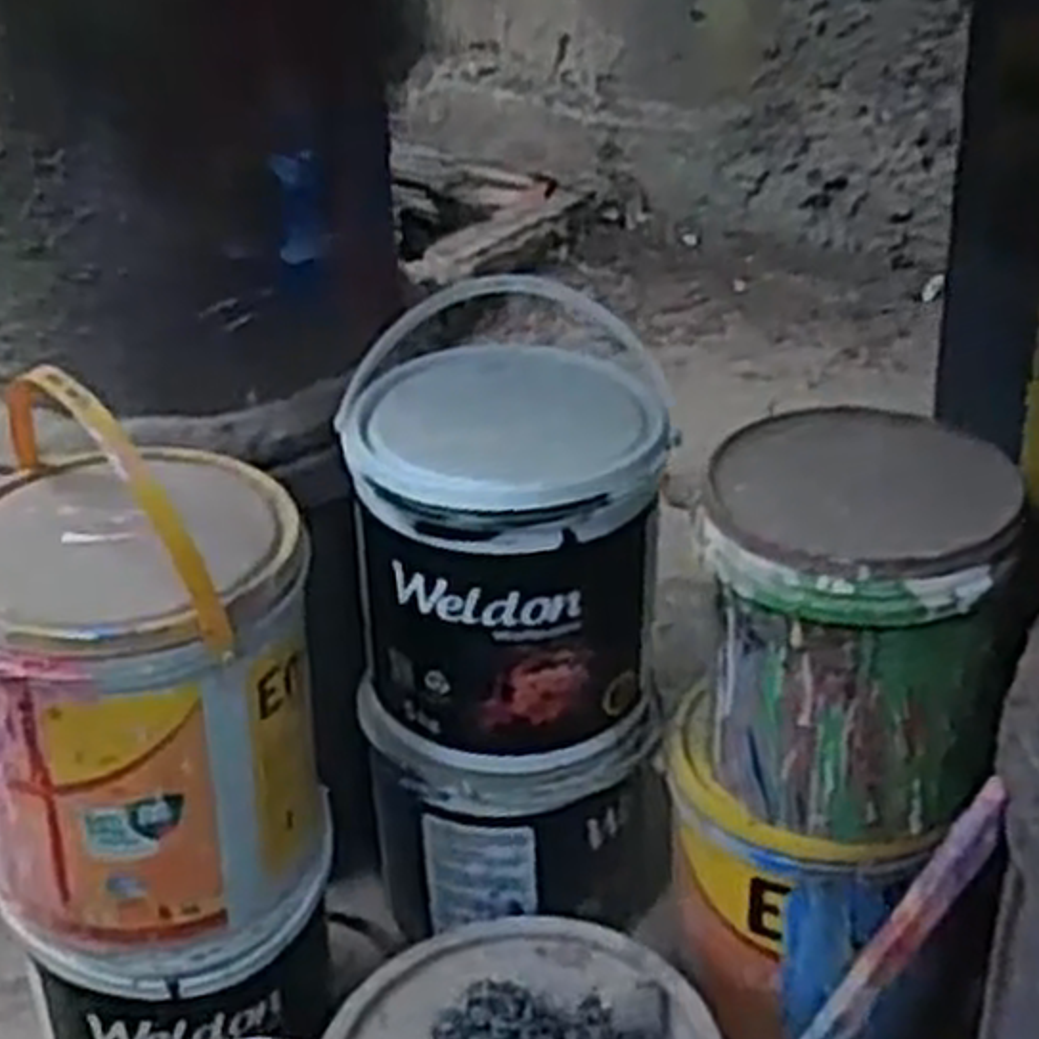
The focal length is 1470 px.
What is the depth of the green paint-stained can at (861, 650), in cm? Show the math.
Endpoints: (861, 406), (861, 842)
Real span ≈ 23.1 cm
Span in pixels = 842 - 406 = 436 px
Depth = focal length · real span / span in pixels = 1470 · 23.1 / 436 = 77.9 cm
